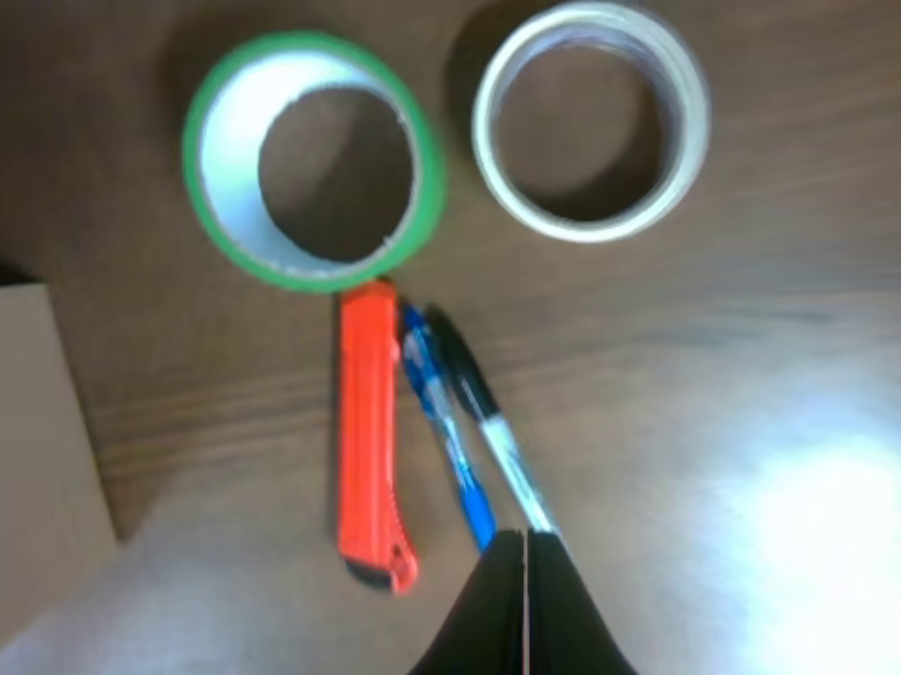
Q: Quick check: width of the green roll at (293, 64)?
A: 3.5 inches
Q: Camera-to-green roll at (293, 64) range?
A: 8.8 inches
